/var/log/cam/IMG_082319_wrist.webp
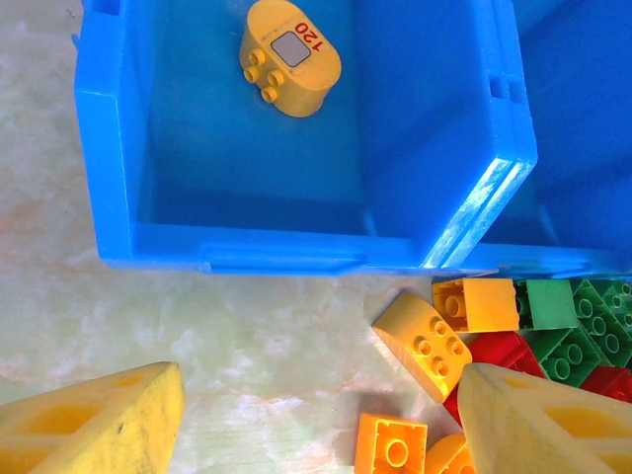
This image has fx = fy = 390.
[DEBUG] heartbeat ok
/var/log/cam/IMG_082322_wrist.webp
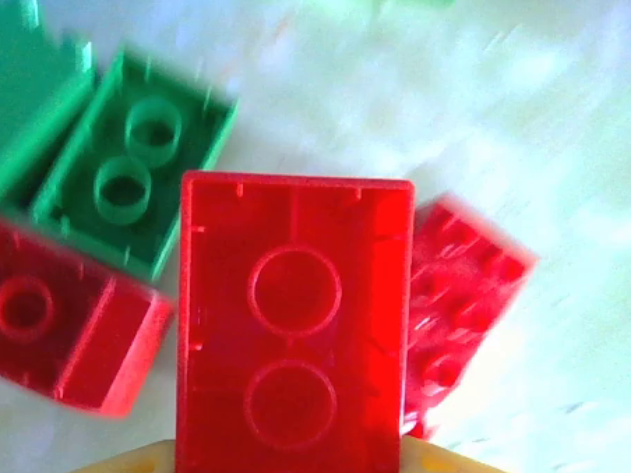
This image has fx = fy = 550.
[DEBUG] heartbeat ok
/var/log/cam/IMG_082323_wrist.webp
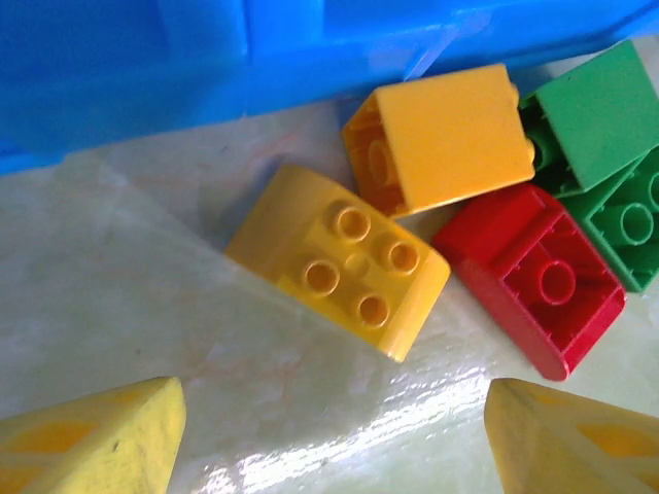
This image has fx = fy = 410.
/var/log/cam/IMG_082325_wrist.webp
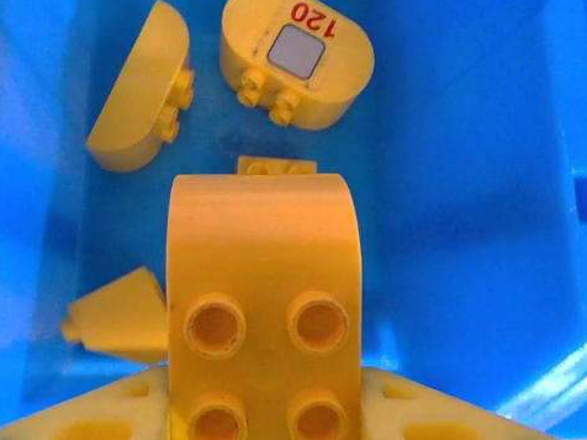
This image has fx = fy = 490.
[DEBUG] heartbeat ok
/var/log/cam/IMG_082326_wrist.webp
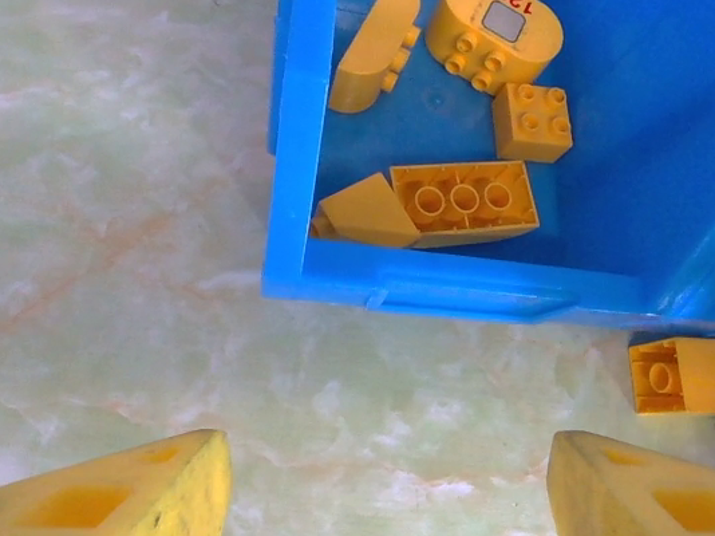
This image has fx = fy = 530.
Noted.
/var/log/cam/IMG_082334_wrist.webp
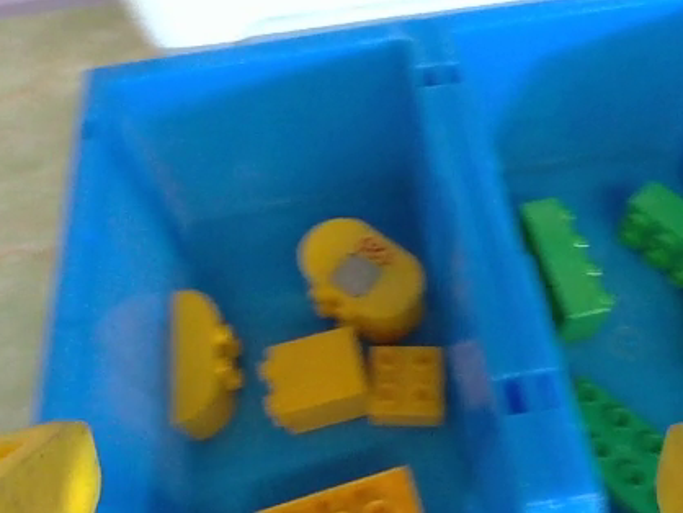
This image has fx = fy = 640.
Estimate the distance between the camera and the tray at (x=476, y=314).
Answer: Roughly 20.6 cm.
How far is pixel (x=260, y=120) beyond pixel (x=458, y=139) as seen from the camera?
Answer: Roughly 5.9 cm.
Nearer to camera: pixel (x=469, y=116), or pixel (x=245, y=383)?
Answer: Pixel (x=469, y=116).
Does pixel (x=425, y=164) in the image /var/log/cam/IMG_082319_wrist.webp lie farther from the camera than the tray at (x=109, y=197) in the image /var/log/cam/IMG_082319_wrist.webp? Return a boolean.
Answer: True
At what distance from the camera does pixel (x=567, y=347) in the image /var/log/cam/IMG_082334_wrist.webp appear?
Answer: Roughly 30.8 cm.
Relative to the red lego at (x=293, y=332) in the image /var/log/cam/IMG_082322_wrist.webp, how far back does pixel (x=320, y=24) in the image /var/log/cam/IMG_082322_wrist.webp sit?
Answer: Roughly 9.3 cm.
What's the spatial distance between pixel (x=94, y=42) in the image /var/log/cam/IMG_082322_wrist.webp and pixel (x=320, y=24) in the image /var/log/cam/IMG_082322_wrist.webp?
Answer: Roughly 6.6 cm.
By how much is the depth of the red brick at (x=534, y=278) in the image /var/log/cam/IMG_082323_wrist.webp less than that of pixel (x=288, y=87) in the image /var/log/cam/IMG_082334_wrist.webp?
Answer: 16.6 cm.
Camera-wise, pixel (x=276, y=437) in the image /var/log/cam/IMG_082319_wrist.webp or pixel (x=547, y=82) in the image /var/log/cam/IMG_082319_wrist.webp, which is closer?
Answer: Pixel (x=276, y=437) in the image /var/log/cam/IMG_082319_wrist.webp.
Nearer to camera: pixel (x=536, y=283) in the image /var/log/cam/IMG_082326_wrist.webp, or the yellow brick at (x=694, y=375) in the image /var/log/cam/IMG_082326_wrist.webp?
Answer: Pixel (x=536, y=283) in the image /var/log/cam/IMG_082326_wrist.webp.
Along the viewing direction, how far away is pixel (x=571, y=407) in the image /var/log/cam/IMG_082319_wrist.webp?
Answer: Roughly 6.9 cm.
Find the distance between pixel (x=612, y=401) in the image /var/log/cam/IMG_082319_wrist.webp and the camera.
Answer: Roughly 7.0 cm.
